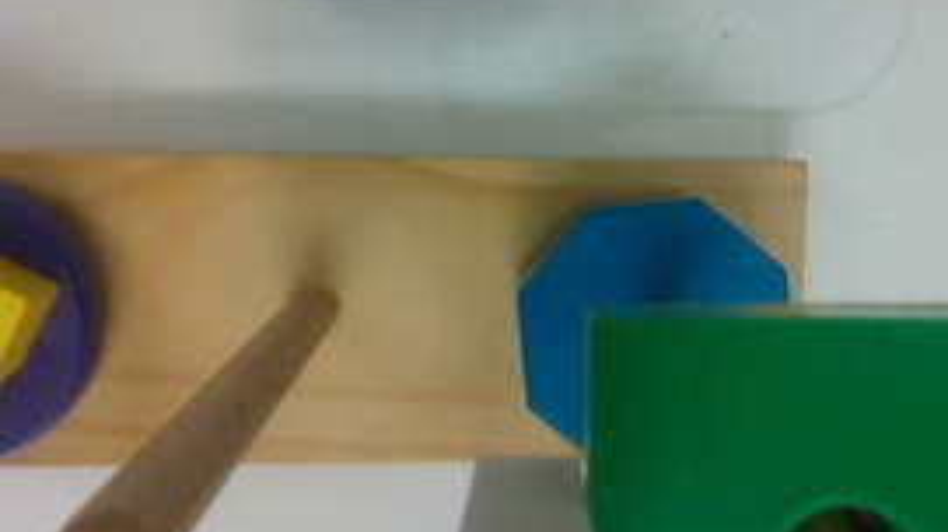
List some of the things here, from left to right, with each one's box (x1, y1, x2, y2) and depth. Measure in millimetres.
yellow block: [0, 256, 59, 385], 264 mm
purple round disc: [0, 182, 105, 455], 283 mm
wooden peg board: [0, 154, 808, 466], 304 mm
blue octagonal block: [518, 200, 791, 448], 272 mm

